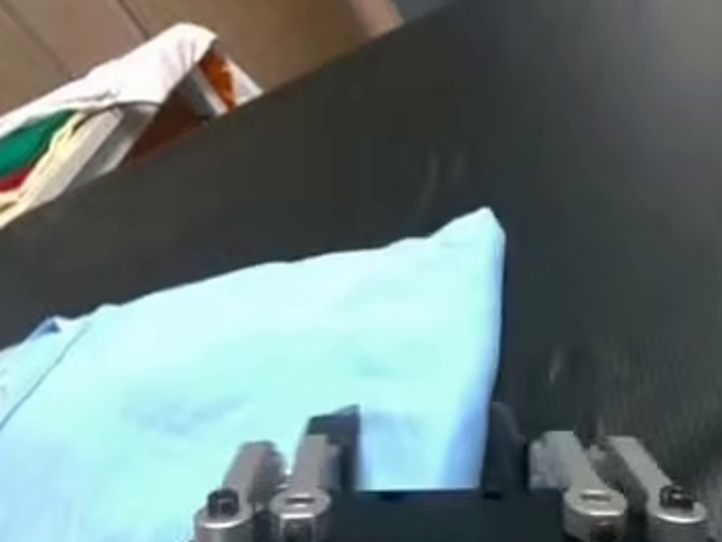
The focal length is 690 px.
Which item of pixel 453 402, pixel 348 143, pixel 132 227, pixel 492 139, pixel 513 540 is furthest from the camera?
pixel 132 227

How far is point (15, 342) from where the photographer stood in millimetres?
528

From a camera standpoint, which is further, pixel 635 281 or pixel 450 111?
pixel 450 111

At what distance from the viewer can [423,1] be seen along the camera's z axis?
332.9 cm

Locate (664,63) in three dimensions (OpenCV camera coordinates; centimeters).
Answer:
(15.2, -10.4, 33.5)

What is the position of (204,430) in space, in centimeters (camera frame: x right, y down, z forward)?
(-6.1, 6.2, 27.4)

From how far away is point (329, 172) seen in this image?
447mm

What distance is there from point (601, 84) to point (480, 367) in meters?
0.186

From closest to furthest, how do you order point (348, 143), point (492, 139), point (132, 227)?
point (492, 139) < point (348, 143) < point (132, 227)

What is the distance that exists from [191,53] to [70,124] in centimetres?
28.0

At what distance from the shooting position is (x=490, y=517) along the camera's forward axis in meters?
0.158

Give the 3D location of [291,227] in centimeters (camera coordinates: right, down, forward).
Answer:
(-4.2, -2.7, 42.3)

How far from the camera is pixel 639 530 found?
0.152m

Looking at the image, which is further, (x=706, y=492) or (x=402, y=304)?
(x=402, y=304)

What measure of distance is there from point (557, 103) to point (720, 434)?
0.716ft

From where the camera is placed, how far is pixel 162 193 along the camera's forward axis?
0.593 m

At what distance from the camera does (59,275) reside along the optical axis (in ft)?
1.908

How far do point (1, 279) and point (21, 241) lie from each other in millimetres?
66

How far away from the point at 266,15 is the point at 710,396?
1.895 metres

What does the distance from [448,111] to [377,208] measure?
0.278 ft

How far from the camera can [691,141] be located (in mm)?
284

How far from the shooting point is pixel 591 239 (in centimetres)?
27.6

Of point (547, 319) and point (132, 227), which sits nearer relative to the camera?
point (547, 319)
